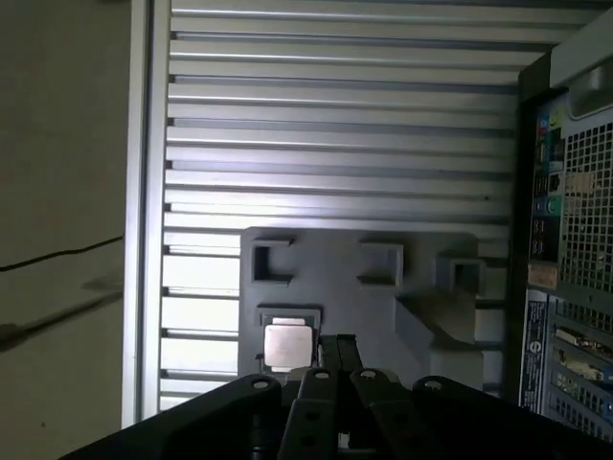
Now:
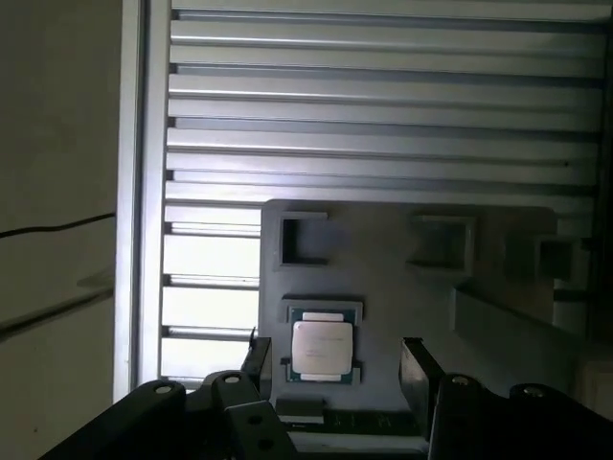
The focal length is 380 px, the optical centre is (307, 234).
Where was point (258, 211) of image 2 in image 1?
[238, 236]
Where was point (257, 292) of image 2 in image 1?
[237, 302]
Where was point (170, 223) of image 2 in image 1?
[168, 246]
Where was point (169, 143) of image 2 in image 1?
[167, 181]
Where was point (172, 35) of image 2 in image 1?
[170, 95]
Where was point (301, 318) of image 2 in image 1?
[271, 323]
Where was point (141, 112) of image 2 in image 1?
[145, 156]
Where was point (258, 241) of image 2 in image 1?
[238, 260]
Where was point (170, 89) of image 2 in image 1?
[168, 138]
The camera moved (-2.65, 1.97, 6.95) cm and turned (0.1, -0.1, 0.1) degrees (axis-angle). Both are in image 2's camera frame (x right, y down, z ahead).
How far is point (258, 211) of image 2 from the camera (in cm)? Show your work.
Same point in image 1: (238, 236)
Lens distortion: small
Corrected for the turn = (238, 236) rotated by (-0.1, 0.1, -0.1) degrees = (239, 237)
Shift in y = 237 - 211 = 26 px
Pixels from centre = 237 - 234 = 3 px
Depth = (focal length · move down - pixels from centre · move ahead) / shift = (380 · 1.97 - 3 · 6.95) / 26 = (748.6 - 20.85) / 26 = 727.75 / 26 = 28.0 cm
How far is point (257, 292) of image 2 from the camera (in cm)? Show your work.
Same point in image 1: (237, 302)
Lens distortion: small
Corrected for the turn = (237, 302) rotated by (-0.1, 0.1, -0.1) degrees = (238, 303)
Shift in x = 238 - 257 = -19 px
Pixels from centre = 238 - 307 = -69 px
Depth = (focal length · move right - pixels from centre · move ahead) / shift = (380 · (-2.65) - (-69) · 6.95) / (-19) = (-1007 - (-479.55)) / (-19) = -527.45 / (-19) = 27.8 cm
